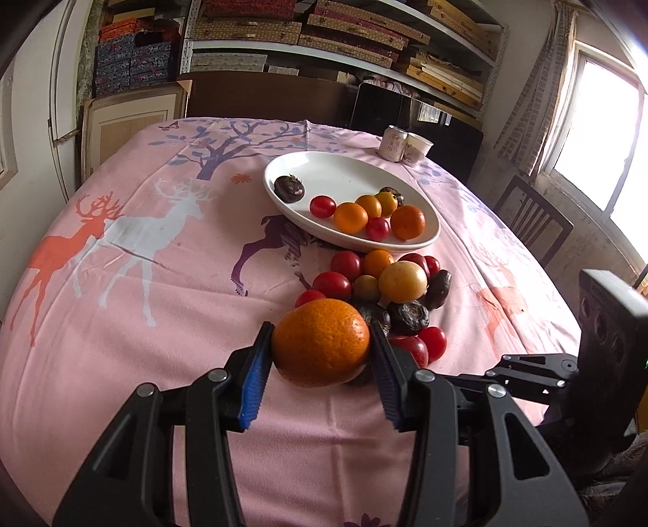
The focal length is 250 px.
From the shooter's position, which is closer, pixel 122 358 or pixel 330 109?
pixel 122 358

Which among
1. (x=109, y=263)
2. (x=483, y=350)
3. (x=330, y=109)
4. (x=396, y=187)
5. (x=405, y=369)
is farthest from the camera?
(x=330, y=109)

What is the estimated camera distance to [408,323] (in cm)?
20.1

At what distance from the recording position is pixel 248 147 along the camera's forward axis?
1.467ft

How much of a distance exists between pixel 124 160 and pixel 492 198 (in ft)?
6.174

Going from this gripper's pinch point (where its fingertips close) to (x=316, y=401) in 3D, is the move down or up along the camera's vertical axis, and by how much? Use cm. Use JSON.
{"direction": "down", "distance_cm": 5.8}

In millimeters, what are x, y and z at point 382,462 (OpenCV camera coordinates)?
(40, 126, 121)

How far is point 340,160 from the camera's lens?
419 millimetres

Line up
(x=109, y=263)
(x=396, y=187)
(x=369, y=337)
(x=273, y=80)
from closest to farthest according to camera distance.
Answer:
(x=369, y=337) < (x=109, y=263) < (x=396, y=187) < (x=273, y=80)

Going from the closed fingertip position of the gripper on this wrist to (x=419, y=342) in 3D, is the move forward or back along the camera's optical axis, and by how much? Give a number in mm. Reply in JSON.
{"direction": "forward", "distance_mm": 40}

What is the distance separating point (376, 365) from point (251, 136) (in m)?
0.580

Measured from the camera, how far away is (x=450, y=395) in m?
0.063

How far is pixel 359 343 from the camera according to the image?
10.1 cm

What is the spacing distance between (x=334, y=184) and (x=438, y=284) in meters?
0.238

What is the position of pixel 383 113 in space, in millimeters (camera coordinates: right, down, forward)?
(339, -826, 1127)

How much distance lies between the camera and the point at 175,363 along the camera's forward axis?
0.478ft

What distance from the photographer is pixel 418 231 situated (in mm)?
294

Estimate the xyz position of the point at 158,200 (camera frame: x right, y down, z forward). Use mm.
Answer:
(-212, -87, 269)

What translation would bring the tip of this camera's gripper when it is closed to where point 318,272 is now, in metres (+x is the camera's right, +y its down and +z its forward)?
(-0.001, -0.030, 0.119)

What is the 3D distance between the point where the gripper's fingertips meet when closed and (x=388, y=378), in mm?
56

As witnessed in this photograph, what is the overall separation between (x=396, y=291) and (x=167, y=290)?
196 millimetres

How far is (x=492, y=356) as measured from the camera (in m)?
0.206

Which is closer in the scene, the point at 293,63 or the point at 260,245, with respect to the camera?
the point at 260,245

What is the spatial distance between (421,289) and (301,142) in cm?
48.9

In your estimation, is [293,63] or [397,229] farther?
[293,63]

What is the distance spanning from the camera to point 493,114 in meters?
1.199

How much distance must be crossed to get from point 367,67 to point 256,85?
0.613 m
